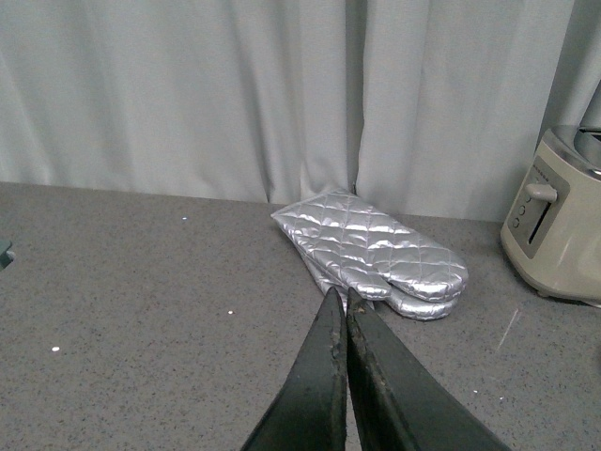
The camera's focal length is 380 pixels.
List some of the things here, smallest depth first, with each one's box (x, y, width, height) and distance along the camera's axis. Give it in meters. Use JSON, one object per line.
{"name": "beige toaster", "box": [501, 126, 100, 179], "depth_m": 0.449}
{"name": "gray curtain", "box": [540, 0, 61, 135], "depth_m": 0.517}
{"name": "silver oven mitt", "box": [272, 190, 196, 130], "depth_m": 0.524}
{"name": "gray curtain", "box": [0, 0, 601, 220], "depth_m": 0.540}

